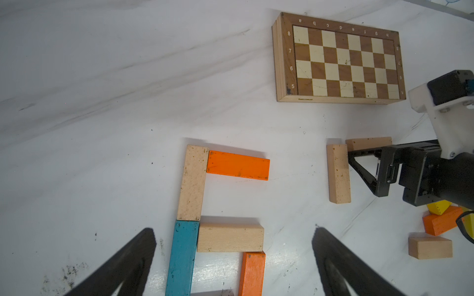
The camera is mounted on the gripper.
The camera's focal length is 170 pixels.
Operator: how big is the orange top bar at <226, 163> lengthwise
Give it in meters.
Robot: 0.088
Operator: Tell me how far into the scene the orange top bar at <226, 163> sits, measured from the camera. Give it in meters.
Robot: 0.226
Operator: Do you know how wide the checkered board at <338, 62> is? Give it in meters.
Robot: 0.126
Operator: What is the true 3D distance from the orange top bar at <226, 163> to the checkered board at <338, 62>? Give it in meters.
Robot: 0.235
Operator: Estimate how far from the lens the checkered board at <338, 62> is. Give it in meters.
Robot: 0.267
